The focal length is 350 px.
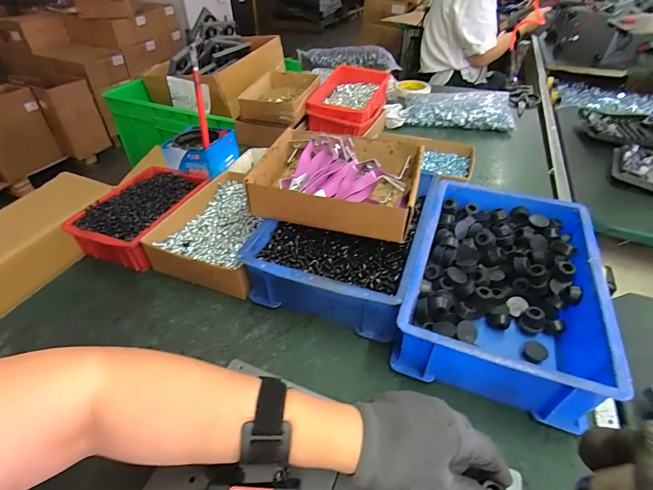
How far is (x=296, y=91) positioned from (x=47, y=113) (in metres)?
2.23

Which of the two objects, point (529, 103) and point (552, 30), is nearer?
point (529, 103)

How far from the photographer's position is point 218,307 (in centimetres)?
47.2

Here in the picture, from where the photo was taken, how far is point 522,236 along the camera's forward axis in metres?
0.48

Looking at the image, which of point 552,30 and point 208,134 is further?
point 552,30

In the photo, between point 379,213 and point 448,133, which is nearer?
point 379,213

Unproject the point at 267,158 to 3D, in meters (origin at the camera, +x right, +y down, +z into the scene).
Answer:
(-0.083, -0.122, 0.500)

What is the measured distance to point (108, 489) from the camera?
1.026ft

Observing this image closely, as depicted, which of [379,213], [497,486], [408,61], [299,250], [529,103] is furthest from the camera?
[408,61]

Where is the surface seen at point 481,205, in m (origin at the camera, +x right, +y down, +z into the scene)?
(0.237, -0.060, 0.539)

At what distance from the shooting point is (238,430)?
0.25 meters

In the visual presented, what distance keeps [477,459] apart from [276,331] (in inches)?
9.85

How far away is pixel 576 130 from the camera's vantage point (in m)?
0.88

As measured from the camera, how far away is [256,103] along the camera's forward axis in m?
0.74

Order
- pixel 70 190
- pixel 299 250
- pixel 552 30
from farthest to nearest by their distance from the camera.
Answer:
pixel 552 30, pixel 70 190, pixel 299 250

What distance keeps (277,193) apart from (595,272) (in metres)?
0.38

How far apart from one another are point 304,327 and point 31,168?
254.1 centimetres

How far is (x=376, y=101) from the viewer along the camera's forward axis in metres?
0.81

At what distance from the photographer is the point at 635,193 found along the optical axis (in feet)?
2.26

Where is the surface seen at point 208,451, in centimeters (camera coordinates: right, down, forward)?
(-8.4, 14.7, 25.3)

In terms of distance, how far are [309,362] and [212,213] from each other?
12.01 inches

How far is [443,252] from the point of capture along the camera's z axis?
462mm

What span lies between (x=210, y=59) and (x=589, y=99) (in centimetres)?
139.1
